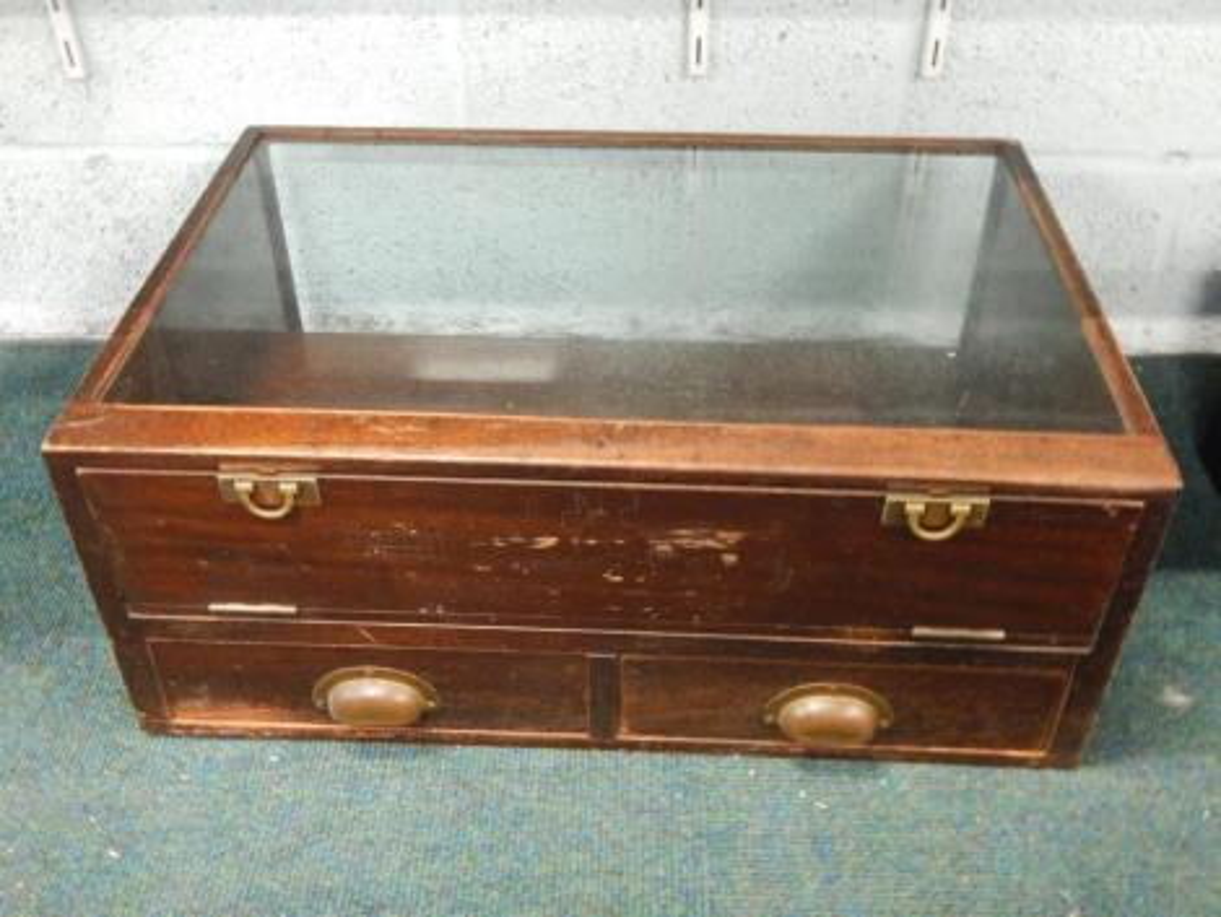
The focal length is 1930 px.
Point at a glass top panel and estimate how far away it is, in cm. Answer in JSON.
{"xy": [624, 292], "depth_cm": 137.3}
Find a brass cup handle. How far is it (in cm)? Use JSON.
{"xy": [830, 715], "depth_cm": 126.0}
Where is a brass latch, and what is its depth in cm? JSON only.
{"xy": [936, 513], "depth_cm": 115.6}
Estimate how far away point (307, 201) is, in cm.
143.0
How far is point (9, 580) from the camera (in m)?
1.457
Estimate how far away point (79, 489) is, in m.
1.180
